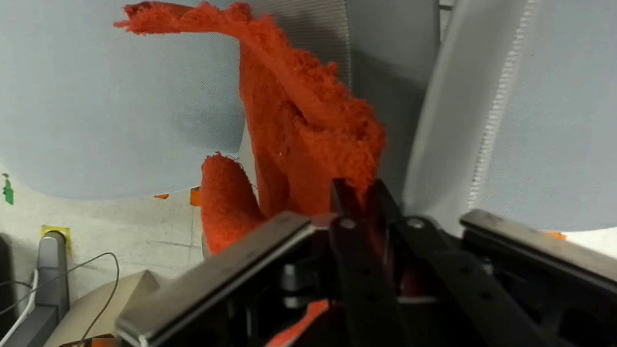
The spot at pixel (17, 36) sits 60.7 centimeters from the camera.
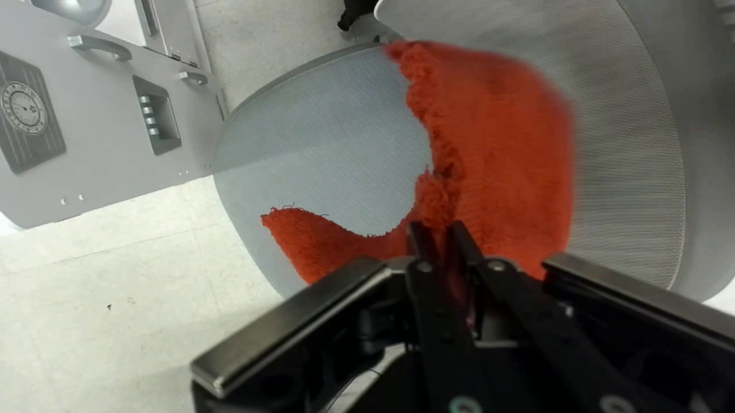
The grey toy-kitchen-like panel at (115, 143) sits 60.0 centimeters from the camera.
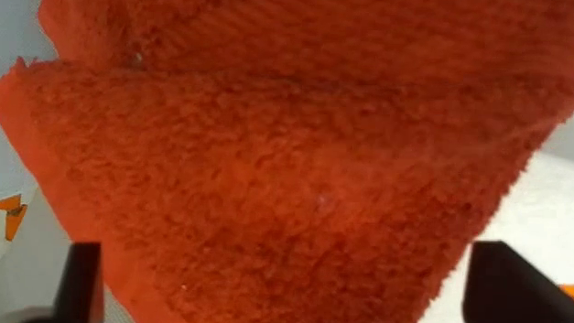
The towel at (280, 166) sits 17.3 centimeters from the camera.
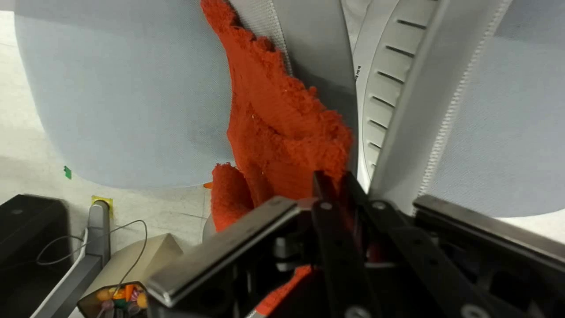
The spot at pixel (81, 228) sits 134.0 centimeters from the camera.
